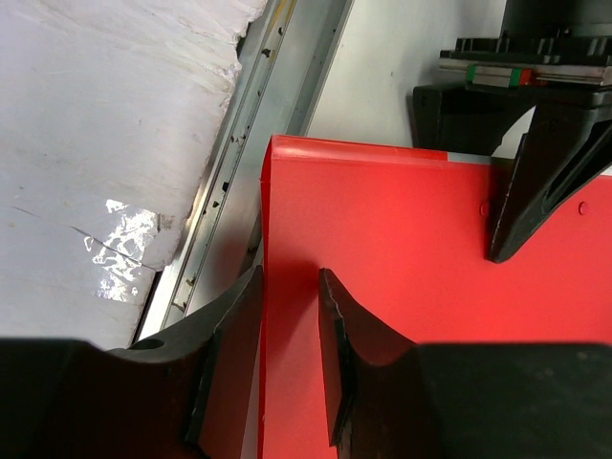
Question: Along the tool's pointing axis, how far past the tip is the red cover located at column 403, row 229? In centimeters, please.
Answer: That'd be 3 centimeters.

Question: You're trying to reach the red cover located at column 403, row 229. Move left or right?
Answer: For the red cover located at column 403, row 229, it's right.

